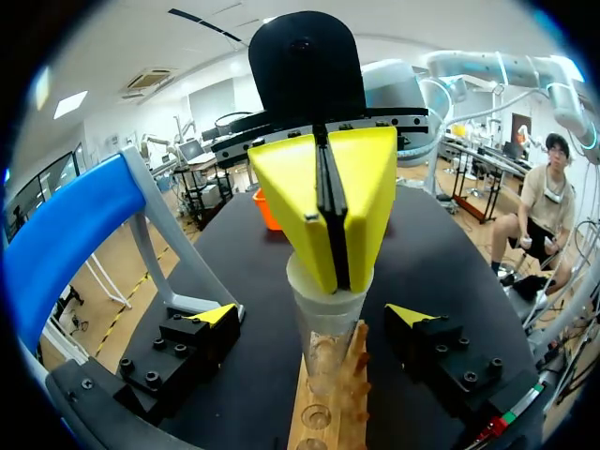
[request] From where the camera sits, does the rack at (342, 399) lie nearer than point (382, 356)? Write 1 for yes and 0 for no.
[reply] 1
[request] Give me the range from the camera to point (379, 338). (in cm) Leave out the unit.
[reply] 23
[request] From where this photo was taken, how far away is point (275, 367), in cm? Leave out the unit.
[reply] 21
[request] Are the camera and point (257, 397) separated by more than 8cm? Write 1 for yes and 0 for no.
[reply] 1
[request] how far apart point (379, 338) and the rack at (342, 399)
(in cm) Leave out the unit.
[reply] 10
